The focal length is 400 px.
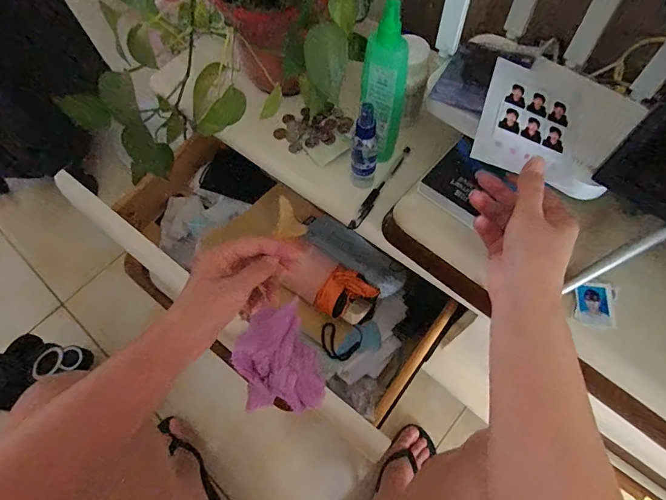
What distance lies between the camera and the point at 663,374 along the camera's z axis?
1.366ft

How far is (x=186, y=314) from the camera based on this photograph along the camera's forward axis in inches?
13.48

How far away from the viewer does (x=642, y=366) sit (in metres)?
0.434

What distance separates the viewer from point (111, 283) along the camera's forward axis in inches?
37.41

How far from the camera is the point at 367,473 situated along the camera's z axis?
2.464 feet

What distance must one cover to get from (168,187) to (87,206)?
13.3cm

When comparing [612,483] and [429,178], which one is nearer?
[612,483]

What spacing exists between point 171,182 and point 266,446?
54.8 centimetres

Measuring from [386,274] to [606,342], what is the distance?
283 mm

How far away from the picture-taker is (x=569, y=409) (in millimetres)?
286

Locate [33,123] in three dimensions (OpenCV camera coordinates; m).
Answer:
(-0.680, -0.286, 0.917)

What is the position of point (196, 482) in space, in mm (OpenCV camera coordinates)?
(-222, 376, 655)

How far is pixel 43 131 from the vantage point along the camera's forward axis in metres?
0.950

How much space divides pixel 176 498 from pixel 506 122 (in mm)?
623

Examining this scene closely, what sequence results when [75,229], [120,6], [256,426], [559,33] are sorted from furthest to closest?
[75,229]
[256,426]
[559,33]
[120,6]

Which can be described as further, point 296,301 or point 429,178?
point 296,301

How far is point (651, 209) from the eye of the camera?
15.02 inches

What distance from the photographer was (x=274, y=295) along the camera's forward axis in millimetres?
487

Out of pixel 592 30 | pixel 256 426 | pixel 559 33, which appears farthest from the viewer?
pixel 256 426

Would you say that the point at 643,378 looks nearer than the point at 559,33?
Yes

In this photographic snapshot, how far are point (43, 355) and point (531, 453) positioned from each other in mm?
592

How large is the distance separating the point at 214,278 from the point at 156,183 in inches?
16.66

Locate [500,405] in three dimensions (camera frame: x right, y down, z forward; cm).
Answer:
(13.1, 12.2, 31.6)
